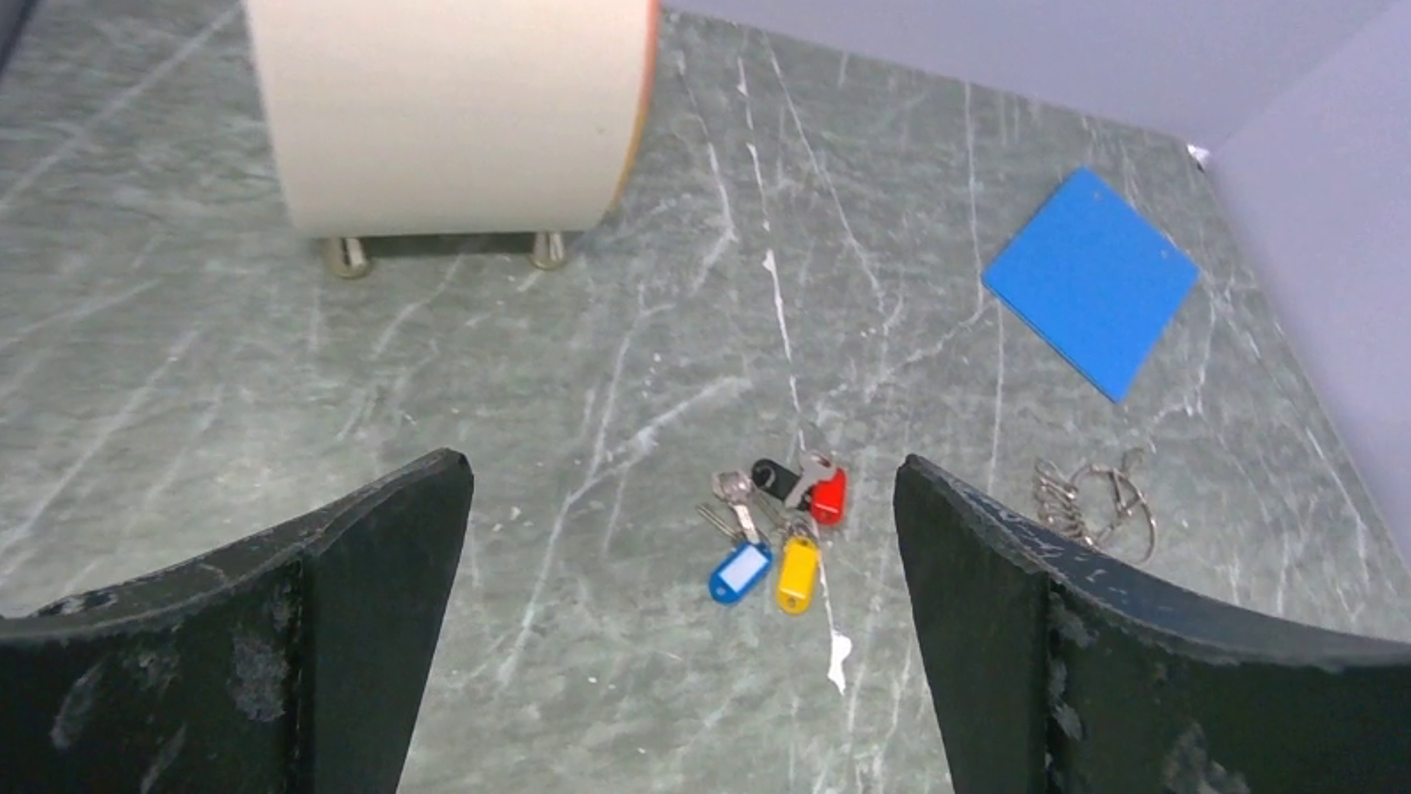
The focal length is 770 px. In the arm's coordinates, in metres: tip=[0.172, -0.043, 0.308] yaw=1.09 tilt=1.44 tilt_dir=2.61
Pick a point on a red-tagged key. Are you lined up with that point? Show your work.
Red-tagged key: at (830, 494)
Going straight down, the gripper lands at: (490, 687)
Gap right in the image ≈ 0.199 m
Gap up in the image ≈ 0.131 m
Image right, in the arm's axes = (cos(yaw), sin(yaw)) = (cos(1.09), sin(1.09)) = (0.462, 0.887)
Image up, in the arm's axes = (-sin(yaw), cos(yaw)) = (-0.887, 0.462)
Move = gap right × image right + gap up × image up = 0.199 × (0.462, 0.887) + 0.131 × (-0.887, 0.462) = (-0.024, 0.237) m
New position = tip + move = (0.172, -0.043) + (-0.024, 0.237) = (0.148, 0.194) m
Length of the move = √((-0.024)² + 0.237²) = 0.238 m
Lined up (within 0.02 m)? 0.238 ≥ 0.02, so no
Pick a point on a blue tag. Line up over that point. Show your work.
Blue tag: at (741, 572)
Going straight down, the gripper lands at: (490, 687)
Gap right in the image ≈ 0.137 m
Gap up in the image ≈ 0.073 m
Image right, in the arm's axes = (cos(yaw), sin(yaw)) = (cos(1.09), sin(1.09)) = (0.462, 0.887)
Image up, in the arm's axes = (-sin(yaw), cos(yaw)) = (-0.887, 0.462)
Move = gap right × image right + gap up × image up = 0.137 × (0.462, 0.887) + 0.073 × (-0.887, 0.462) = (-0.001, 0.155) m
New position = tip + move = (0.172, -0.043) + (-0.001, 0.155) = (0.171, 0.112) m
Length of the move = √((-0.001)² + 0.155²) = 0.155 m
Lined up before the move (within 0.02 m)? 0.155 ≥ 0.02, so no
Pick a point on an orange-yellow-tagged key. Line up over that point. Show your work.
Orange-yellow-tagged key: at (798, 556)
Going straight down, the gripper lands at: (490, 687)
Gap right in the image ≈ 0.176 m
Gap up in the image ≈ 0.088 m
Image right, in the arm's axes = (cos(yaw), sin(yaw)) = (cos(1.09), sin(1.09)) = (0.462, 0.887)
Image up, in the arm's axes = (-sin(yaw), cos(yaw)) = (-0.887, 0.462)
Move = gap right × image right + gap up × image up = 0.176 × (0.462, 0.887) + 0.088 × (-0.887, 0.462) = (0.003, 0.197) m
New position = tip + move = (0.172, -0.043) + (0.003, 0.197) = (0.175, 0.154) m
Length of the move = √(0.003² + 0.197²) = 0.197 m
Lined up before the move (within 0.02 m)? 0.197 ≥ 0.02, so no
